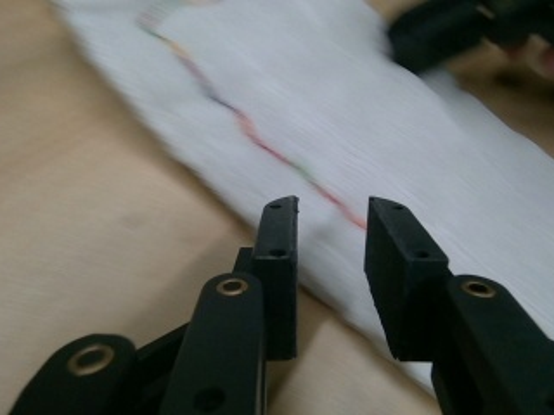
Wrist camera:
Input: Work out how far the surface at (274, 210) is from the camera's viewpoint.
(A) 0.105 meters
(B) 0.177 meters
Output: (A) 0.105 meters
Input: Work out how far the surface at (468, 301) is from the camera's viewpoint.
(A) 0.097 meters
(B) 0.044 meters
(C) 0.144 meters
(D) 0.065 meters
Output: (D) 0.065 meters
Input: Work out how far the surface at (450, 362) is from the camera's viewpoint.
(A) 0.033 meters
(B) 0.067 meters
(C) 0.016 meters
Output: (B) 0.067 meters
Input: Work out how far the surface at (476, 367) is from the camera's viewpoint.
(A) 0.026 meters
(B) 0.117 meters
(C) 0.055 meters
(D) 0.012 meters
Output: (C) 0.055 meters
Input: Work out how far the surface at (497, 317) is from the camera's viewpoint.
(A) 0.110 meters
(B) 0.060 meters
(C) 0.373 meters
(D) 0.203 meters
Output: (B) 0.060 meters
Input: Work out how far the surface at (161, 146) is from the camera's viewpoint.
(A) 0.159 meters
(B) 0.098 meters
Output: (A) 0.159 meters
